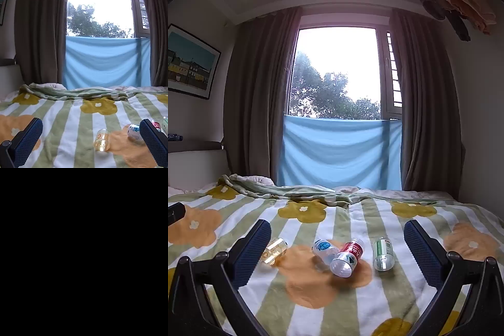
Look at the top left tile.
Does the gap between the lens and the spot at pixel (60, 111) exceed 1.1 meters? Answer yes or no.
No.

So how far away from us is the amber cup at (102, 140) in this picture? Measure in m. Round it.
0.37 meters.

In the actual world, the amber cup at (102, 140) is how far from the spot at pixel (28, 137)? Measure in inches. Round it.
14 inches.

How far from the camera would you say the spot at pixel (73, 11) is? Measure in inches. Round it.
48 inches.

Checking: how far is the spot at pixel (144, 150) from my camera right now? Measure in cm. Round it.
34 centimeters.

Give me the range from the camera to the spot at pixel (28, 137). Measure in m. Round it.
0.08 meters.

